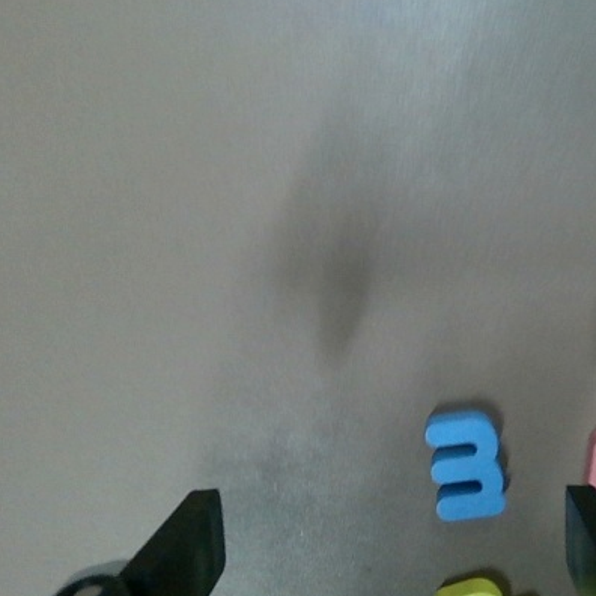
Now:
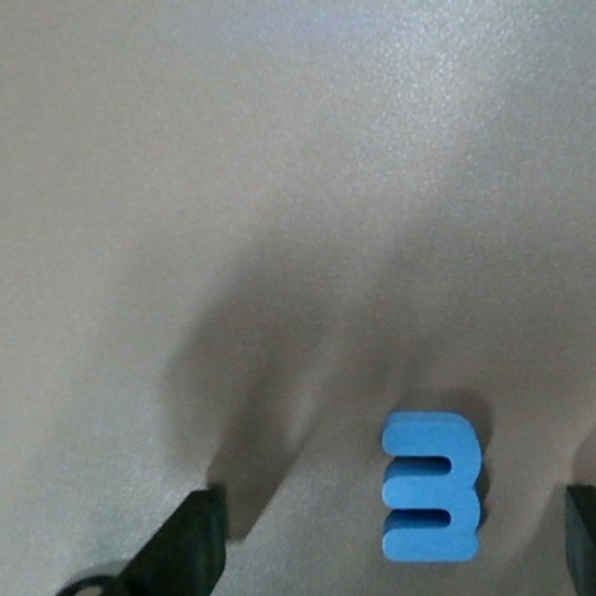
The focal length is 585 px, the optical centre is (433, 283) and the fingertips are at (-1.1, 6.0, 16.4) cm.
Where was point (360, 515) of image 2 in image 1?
[418, 492]
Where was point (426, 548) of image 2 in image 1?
[468, 509]
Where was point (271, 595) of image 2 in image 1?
[364, 557]
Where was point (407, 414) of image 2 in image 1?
[440, 416]
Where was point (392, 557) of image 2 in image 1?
[445, 518]
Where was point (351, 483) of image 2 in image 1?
[409, 471]
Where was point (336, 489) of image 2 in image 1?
[399, 476]
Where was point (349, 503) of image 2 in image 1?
[409, 484]
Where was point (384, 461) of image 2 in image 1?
[430, 451]
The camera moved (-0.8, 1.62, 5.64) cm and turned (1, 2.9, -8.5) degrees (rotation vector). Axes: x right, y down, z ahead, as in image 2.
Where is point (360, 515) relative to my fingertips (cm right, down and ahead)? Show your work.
In image 1: (418, 492)
Lens distortion: small
Without the rotation = (418, 492) rotated by (-1, -2.9, 8.5) degrees = (356, 498)
Disparity in y = 498 − 515 = -17 px
Pixels from centre = 498 − 283 = 215 px
Depth = (focal length × move down − pixels from centre × move ahead) ÷ disparity = (585 × 1.62 − 215 × 5.64) ÷ (-17) = (947.7 − 1212.6) ÷ (-17) = -264.9 ÷ (-17) = 15.6 cm
Right of the camera = (x − centre x) × depth ÷ focal length = (360 − 433) × 15.6 ÷ 585 = -1.9 cm
Down from the camera = (y − centre y) × depth ÷ focal length = (515 − 283) × 15.6 ÷ 585 = 6.2 cm
Offset = (right, down, depth) − fingertips = (-1.9, 6.2, 15.6) − (-1.1, 6.0, 16.4) = (-0.8, 0.2, -0.8) cm
Would closing now pinch that exact spot? yes
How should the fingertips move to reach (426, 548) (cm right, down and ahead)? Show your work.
In image 1: (468, 509)
Lens distortion: small
Without the rotation = (468, 509) rotated by (-1, -2.9, 8.5) degrees = (404, 521)
Disparity in y = 521 − 548 = -27 px
Pixels from centre = 521 − 283 = 238 px
Depth = (focal length × move down − pixels from centre × move ahead) ÷ disparity = (585 × 1.62 − 238 × 5.64) ÷ (-27) = (947.7 − 1342.32) ÷ (-27) = -394.62 ÷ (-27) = 14.6 cm
Right of the camera = (x − centre x) × depth ÷ focal length = (426 − 433) × 14.6 ÷ 585 = -0.2 cm
Down from the camera = (y − centre y) × depth ÷ focal length = (548 − 283) × 14.6 ÷ 585 = 6.6 cm
Offset = (right, down, depth) − fingertips = (-0.2, 6.6, 14.6) − (-1.1, 6.0, 16.4) = (0.9, 0.6, -1.8) cm
Would closing now pinch that exact spot? yes
